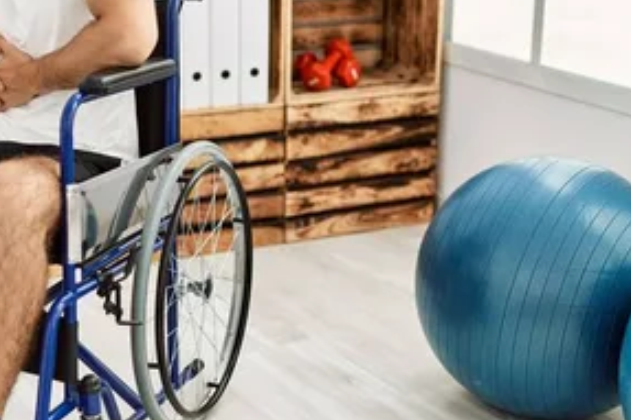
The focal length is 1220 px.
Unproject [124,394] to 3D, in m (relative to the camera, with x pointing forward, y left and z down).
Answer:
(2.24, 0.35, 0.34)

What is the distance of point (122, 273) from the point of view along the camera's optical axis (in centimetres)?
218

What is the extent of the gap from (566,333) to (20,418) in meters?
1.08

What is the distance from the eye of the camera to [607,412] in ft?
8.38

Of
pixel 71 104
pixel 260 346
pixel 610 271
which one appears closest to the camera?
pixel 71 104

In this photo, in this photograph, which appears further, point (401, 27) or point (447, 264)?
point (401, 27)

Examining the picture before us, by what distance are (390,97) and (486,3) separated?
1.28ft

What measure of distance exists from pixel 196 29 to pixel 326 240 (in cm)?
75

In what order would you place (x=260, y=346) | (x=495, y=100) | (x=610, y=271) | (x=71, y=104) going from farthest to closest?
(x=495, y=100)
(x=260, y=346)
(x=610, y=271)
(x=71, y=104)

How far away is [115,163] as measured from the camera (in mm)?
2186

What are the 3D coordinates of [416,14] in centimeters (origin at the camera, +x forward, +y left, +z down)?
(371, -31, -59)

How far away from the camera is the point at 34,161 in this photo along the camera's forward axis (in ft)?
6.52

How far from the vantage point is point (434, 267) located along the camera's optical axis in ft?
7.98

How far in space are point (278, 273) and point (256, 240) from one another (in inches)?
8.3

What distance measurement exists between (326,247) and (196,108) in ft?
1.85

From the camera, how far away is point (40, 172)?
196 centimetres

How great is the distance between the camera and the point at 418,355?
2817 mm

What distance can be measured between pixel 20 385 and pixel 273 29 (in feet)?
4.25

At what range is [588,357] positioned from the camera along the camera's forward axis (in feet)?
7.58

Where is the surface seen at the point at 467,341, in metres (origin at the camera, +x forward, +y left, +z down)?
(2.37, -0.28, 0.25)

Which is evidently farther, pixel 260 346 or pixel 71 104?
pixel 260 346

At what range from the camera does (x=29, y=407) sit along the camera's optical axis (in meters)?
2.50
